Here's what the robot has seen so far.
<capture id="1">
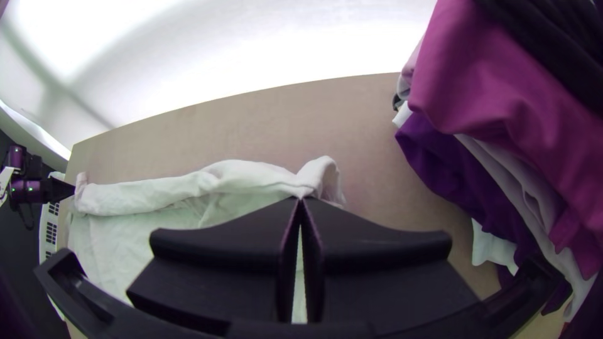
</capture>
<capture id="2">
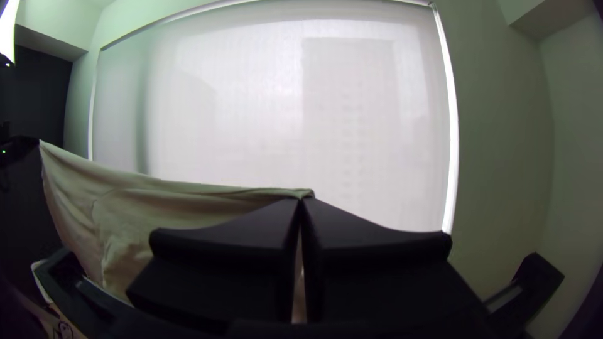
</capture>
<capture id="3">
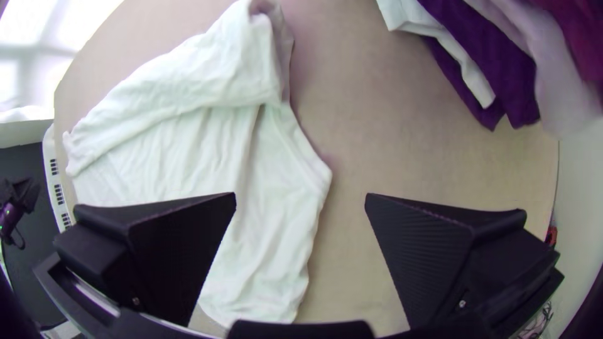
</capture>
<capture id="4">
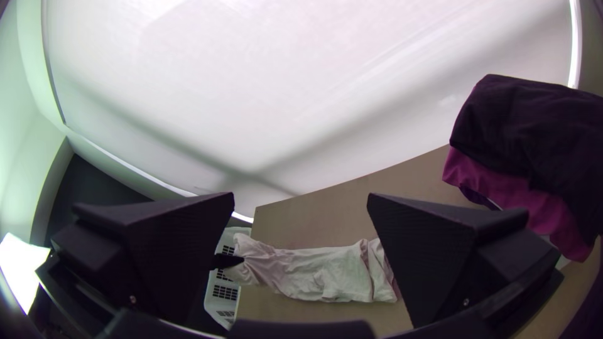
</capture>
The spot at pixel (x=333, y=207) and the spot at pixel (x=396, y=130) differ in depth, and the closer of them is the spot at pixel (x=396, y=130).
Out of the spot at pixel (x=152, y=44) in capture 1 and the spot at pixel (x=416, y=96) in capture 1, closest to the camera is the spot at pixel (x=416, y=96) in capture 1.
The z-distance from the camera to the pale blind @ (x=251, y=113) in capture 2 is 74.4 cm.
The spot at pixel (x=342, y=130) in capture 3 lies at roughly 19.4 cm from the camera.
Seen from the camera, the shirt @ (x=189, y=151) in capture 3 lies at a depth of 22.2 cm.
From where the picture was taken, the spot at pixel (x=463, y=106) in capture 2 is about 66.1 cm away.
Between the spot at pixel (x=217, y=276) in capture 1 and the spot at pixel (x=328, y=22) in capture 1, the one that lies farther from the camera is the spot at pixel (x=328, y=22) in capture 1.
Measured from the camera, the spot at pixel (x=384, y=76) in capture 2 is 70.8 cm away.
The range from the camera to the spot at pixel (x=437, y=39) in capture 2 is 68.6 cm.
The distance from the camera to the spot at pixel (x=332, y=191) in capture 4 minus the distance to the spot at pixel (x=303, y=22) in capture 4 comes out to 33.6 cm.
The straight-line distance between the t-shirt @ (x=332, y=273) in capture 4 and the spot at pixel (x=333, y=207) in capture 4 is 21.0 cm.
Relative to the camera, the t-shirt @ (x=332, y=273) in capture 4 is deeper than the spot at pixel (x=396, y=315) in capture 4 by 17.7 cm.
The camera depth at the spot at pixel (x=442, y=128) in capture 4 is 50.8 cm.
